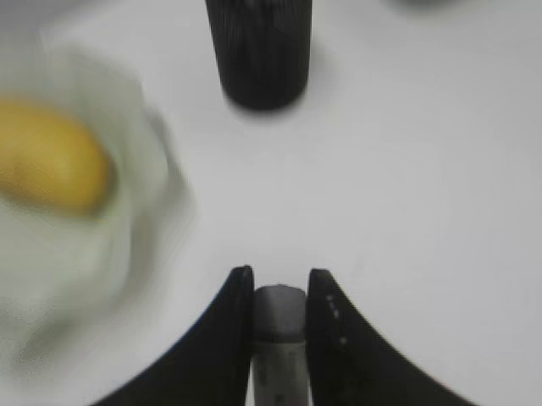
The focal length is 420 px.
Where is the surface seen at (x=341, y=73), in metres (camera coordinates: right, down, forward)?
(0.072, -0.118, 0.428)

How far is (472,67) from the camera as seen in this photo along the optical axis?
427mm

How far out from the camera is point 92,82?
1.408 feet

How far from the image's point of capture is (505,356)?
0.904 feet

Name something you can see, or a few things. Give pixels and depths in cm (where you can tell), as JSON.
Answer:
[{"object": "plate", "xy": [143, 182], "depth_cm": 34.0}, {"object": "grey-tipped eraser", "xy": [279, 309]}, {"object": "mango", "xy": [48, 164], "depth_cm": 31.8}]

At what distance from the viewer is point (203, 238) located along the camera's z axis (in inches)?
13.03

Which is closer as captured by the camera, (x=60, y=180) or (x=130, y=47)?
(x=60, y=180)

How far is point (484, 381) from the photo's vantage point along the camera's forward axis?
0.878ft

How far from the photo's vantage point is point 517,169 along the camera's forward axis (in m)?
0.36

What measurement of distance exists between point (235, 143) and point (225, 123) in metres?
0.03

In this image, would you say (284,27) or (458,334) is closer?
(458,334)

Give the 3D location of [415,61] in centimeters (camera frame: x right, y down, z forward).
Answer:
(15.0, -13.2, 43.7)

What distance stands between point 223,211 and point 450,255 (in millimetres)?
179

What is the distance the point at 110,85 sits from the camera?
42.8cm

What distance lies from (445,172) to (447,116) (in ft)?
0.22

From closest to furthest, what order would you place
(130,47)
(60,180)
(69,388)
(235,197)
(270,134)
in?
(69,388) < (60,180) < (235,197) < (270,134) < (130,47)

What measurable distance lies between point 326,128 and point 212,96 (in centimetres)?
11.8

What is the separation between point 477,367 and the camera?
0.27m
